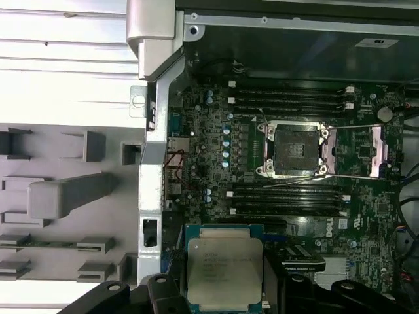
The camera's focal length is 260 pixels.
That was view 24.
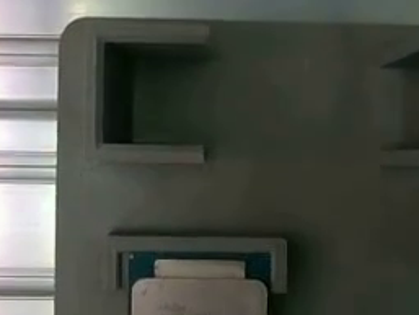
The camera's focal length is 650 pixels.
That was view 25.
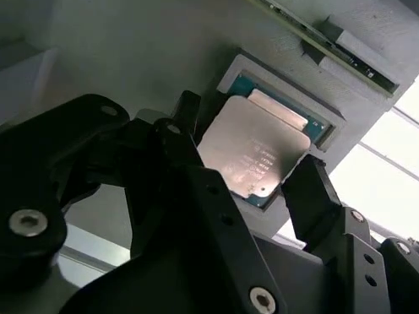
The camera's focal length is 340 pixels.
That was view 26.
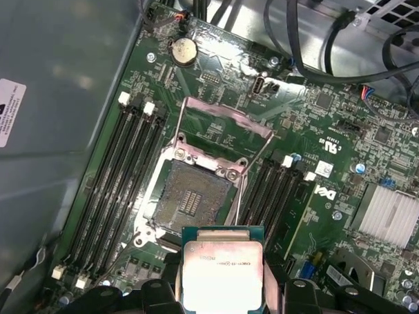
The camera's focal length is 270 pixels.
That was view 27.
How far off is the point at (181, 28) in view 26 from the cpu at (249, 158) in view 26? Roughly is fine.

6 centimeters

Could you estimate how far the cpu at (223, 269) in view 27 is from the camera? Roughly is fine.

14 centimeters

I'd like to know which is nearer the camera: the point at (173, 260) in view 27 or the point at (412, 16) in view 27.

The point at (173, 260) in view 27

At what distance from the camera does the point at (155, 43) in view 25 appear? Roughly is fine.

18 centimeters

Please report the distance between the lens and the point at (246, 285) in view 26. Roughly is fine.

6 centimeters

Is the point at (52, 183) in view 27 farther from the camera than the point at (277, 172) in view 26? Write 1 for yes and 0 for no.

1

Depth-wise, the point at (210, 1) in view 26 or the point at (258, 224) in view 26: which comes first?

The point at (210, 1) in view 26

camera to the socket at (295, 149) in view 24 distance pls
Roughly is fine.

34 centimeters

